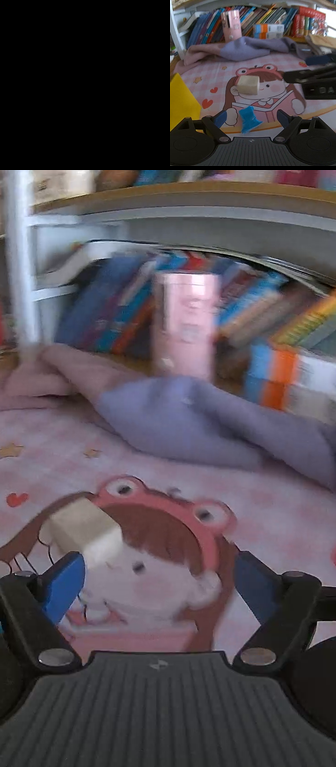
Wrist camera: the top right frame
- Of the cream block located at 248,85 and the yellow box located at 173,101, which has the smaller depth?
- The yellow box.
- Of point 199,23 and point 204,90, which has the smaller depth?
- Point 204,90.
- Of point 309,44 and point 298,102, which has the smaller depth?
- Point 298,102.
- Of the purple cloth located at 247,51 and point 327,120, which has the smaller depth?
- Point 327,120.
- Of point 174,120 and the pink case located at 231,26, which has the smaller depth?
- Point 174,120.
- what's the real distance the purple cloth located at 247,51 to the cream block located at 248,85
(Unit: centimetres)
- 17.0 centimeters.
